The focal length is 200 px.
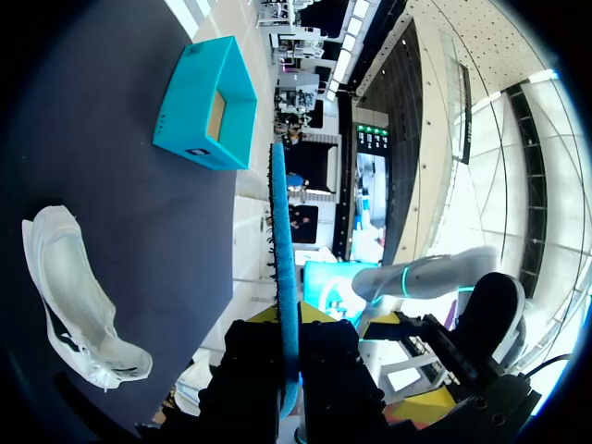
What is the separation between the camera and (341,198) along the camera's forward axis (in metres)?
7.224

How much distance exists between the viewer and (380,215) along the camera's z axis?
22.122ft

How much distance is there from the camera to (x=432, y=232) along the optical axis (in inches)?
184.63

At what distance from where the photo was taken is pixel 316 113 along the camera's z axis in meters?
6.818

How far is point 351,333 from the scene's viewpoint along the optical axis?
7.8 cm

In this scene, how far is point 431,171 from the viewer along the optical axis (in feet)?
14.691

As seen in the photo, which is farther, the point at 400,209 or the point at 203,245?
the point at 400,209

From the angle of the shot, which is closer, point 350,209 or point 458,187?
point 458,187

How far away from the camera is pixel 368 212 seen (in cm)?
684.0

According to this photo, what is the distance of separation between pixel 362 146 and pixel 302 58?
406.1 centimetres

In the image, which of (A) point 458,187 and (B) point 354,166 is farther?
(B) point 354,166

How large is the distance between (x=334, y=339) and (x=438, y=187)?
6219 millimetres

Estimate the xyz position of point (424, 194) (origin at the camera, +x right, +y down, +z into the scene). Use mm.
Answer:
(3689, -907, 4622)

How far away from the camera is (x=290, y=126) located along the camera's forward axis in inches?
259.65

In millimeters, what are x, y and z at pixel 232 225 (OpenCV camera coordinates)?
(-315, -7, 973)

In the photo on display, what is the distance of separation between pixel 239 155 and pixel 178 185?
0.913ft

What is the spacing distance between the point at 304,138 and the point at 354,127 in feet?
6.693
